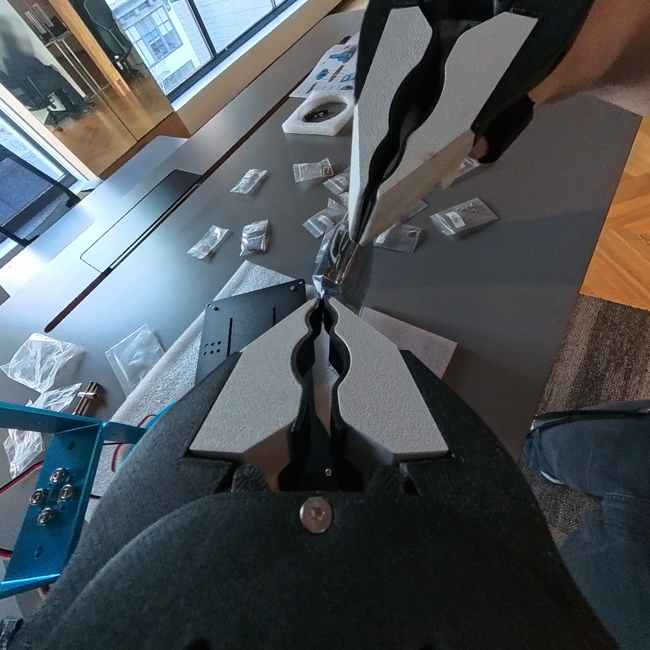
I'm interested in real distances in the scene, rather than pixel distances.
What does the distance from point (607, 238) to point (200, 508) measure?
6.541 feet

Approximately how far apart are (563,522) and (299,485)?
1.21m

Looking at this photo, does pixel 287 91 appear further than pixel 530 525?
Yes

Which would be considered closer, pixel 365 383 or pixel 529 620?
pixel 529 620

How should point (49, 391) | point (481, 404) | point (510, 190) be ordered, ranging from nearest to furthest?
point (481, 404) → point (510, 190) → point (49, 391)

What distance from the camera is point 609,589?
0.32m

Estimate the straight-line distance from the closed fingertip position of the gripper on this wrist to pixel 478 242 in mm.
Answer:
234

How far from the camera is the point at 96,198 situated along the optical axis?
153.8cm

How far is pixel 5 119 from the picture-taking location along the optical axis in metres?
2.19

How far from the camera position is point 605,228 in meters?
1.38

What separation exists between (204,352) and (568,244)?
0.39m

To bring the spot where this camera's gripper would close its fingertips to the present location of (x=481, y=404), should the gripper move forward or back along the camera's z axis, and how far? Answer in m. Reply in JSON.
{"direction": "forward", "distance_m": 0.070}

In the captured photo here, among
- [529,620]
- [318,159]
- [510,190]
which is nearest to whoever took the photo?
[529,620]

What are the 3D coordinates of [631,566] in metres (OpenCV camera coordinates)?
(0.343, 0.271, 0.306)

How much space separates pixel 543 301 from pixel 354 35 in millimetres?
794

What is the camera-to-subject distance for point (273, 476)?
75 mm

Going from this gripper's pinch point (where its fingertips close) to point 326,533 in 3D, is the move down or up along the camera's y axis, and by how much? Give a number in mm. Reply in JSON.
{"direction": "down", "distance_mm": 51}

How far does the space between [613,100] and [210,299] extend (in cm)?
40.0

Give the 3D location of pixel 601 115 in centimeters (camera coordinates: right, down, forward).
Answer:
(34.2, -26.0, 33.8)

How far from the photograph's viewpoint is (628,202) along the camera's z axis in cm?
142.2

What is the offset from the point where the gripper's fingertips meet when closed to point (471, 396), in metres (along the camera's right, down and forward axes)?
(0.122, 0.074, 0.074)

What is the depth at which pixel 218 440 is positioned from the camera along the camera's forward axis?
6.7 cm

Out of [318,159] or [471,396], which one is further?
[318,159]

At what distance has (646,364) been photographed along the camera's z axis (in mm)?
1066

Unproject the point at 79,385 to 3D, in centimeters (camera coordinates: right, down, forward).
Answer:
(-30.8, 7.6, 34.2)

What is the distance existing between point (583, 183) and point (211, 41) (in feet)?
14.53

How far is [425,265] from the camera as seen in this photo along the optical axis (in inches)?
11.81
